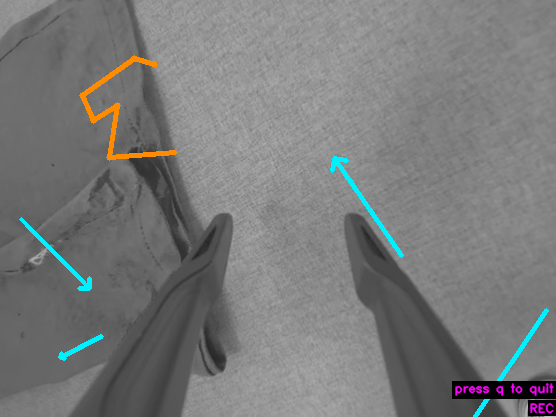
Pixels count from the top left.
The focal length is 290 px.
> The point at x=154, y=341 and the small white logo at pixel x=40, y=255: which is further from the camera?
The small white logo at pixel x=40, y=255
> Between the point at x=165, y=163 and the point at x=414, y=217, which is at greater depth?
The point at x=165, y=163
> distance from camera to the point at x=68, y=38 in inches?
6.4 inches
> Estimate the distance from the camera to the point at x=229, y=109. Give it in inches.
5.4 inches
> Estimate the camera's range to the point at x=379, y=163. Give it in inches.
4.8 inches
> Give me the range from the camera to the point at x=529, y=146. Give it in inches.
4.2 inches
